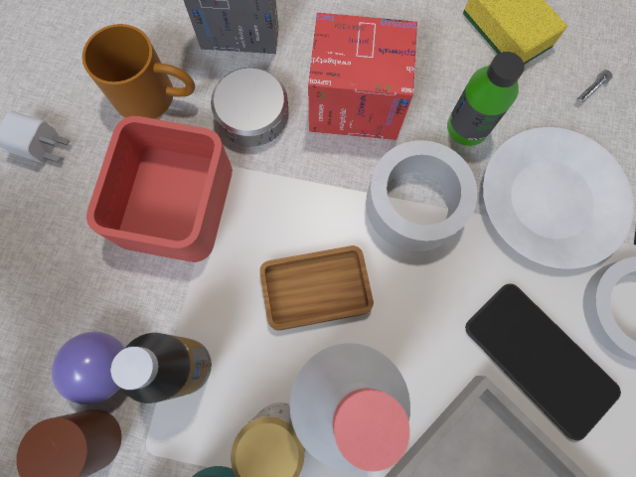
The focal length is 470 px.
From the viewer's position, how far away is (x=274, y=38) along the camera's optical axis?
1.812 ft

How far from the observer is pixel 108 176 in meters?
0.471

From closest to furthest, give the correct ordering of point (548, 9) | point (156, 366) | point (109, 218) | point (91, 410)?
1. point (156, 366)
2. point (91, 410)
3. point (109, 218)
4. point (548, 9)

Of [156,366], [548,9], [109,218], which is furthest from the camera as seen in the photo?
[548,9]

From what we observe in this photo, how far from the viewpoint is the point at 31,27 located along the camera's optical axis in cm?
58.3

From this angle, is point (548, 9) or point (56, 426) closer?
point (56, 426)

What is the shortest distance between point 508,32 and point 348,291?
34.9 cm

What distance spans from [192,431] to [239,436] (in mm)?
149

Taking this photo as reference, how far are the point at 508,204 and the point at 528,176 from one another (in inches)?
1.72

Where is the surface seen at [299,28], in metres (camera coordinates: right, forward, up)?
(-0.023, 0.586, 0.259)

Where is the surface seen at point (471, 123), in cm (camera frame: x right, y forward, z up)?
(16.3, 50.4, 12.2)

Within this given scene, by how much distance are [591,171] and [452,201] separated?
0.166 meters

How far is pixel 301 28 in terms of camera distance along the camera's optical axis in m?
0.586

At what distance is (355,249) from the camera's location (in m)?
0.498

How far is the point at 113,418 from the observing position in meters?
0.466

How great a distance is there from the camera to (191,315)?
496 mm

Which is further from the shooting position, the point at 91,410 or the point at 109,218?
the point at 109,218

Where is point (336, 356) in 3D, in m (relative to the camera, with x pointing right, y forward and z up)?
(0.011, 0.290, -0.072)

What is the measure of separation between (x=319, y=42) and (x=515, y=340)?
0.359 meters

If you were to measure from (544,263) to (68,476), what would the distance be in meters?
0.484

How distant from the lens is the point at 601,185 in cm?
52.7

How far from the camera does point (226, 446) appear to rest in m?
0.464

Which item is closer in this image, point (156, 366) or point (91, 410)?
point (156, 366)
